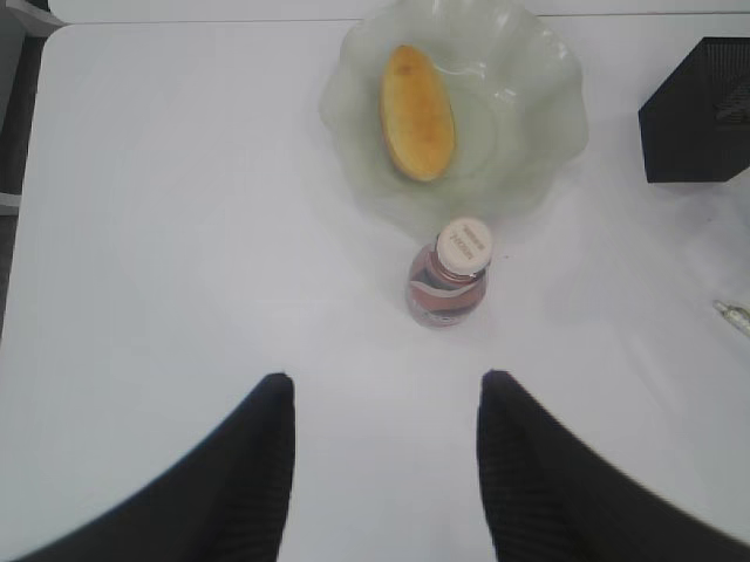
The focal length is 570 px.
Along the tool axis, the bread at pixel column 415, row 104 sits beyond the tool tip by 38 centimetres.
The lateral offset of the bread at pixel column 415, row 104 from the gripper fingertips is 3 centimetres to the right.
The arm's lateral step to align the jaws with the pen holder at pixel column 694, row 120 is 24 centimetres to the right.
